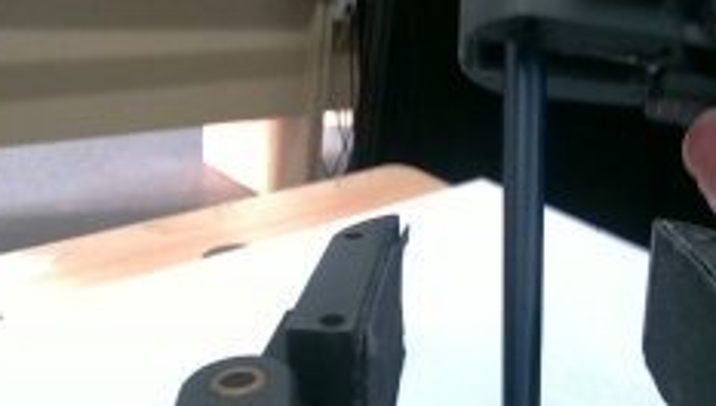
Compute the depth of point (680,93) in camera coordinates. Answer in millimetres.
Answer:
137 millimetres
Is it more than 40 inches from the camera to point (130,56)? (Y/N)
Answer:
Y
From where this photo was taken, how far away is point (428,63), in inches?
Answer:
57.9 inches
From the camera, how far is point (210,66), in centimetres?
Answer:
171.8 centimetres
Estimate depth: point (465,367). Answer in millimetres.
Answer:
347 millimetres
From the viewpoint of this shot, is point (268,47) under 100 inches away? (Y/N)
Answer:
Y
